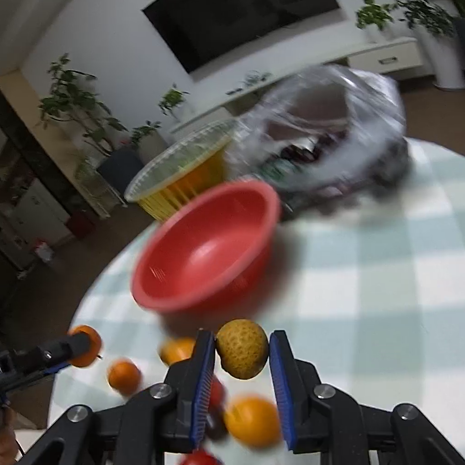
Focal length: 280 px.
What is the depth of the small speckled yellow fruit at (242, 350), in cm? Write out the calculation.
Actual size ≈ 2.6 cm
Edge pixels: (242, 319), (242, 379)
Apparent size = 379 − 319 = 60 px
Depth = focal length × actual size / apparent size = 280 × 2.6 / 60 = 12.1 cm
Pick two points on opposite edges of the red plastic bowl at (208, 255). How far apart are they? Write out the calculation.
Actual size ≈ 17.5 cm
Edge pixels: (141, 305), (278, 200)
Apparent size = √((278 − 141)² + (305 − 200)²) = 173 px
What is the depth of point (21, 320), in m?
2.52
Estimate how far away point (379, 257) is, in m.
0.23
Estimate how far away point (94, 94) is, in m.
2.12
